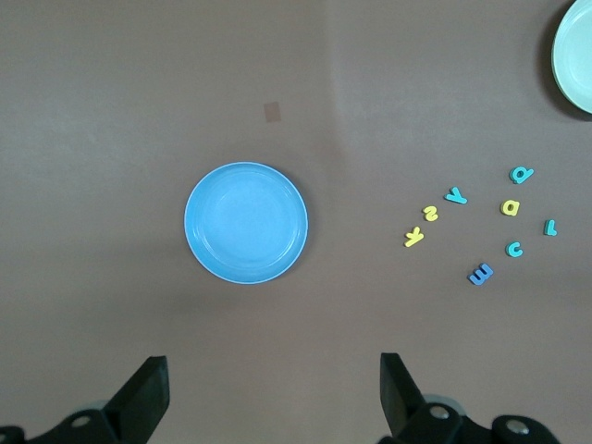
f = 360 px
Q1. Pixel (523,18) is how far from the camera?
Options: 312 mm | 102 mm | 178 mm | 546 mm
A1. 546 mm

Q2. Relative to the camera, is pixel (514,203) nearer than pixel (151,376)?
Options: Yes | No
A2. No

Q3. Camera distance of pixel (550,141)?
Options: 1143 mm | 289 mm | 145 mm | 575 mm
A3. 575 mm

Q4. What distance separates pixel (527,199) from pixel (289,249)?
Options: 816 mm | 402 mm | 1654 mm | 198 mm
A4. 402 mm

